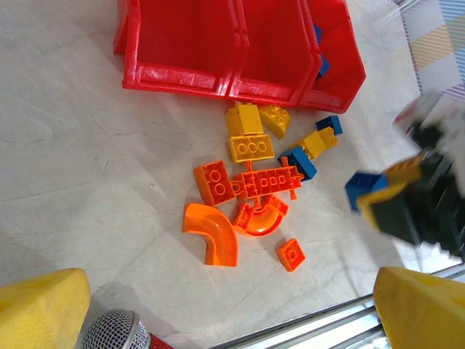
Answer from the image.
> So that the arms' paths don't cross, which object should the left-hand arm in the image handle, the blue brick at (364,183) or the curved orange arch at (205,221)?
the curved orange arch
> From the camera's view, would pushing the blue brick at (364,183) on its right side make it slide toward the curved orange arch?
yes
